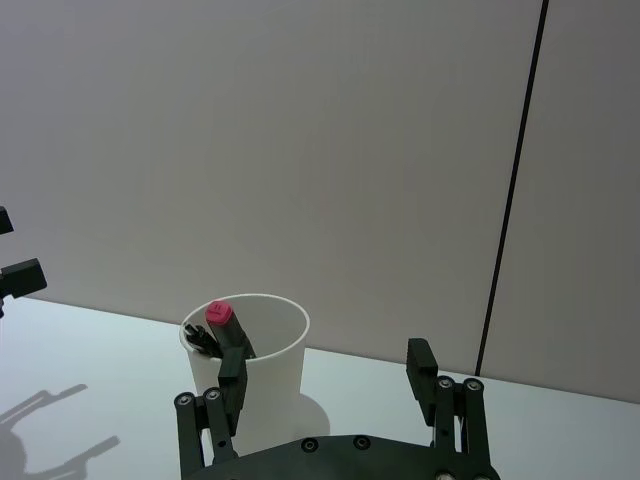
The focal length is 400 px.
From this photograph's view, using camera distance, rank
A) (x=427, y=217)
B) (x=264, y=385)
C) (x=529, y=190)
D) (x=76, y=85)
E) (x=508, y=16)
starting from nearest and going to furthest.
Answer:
(x=264, y=385)
(x=508, y=16)
(x=529, y=190)
(x=427, y=217)
(x=76, y=85)

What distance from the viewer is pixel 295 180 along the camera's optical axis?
0.371 meters

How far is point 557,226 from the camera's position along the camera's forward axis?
1.052ft

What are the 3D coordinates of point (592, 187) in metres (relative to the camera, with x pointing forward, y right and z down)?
(0.303, 0.213, -0.041)

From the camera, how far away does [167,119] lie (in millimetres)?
385

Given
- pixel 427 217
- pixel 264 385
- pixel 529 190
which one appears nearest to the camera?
pixel 264 385

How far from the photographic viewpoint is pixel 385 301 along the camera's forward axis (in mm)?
391

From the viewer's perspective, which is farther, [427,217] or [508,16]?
[427,217]

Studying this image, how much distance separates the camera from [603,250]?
0.317 metres

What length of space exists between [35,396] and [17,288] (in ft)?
0.636

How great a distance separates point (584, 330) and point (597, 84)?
206 mm

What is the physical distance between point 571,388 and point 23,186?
0.634 meters

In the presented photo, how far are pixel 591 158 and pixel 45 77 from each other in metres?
0.512

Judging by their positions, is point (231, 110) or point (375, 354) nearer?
point (231, 110)

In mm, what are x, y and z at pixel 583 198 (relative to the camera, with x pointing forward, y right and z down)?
(307, 209, -33)

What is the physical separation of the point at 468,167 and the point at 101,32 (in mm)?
360

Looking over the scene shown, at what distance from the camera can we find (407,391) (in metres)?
0.377

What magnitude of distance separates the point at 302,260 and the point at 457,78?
21.5 centimetres

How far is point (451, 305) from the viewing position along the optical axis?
1.225ft

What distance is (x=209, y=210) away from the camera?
0.410m

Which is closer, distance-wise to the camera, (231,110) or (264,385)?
(264,385)

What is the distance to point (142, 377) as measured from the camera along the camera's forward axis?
1.269ft

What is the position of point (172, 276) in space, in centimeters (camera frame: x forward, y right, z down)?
(45.6, -16.8, 4.2)
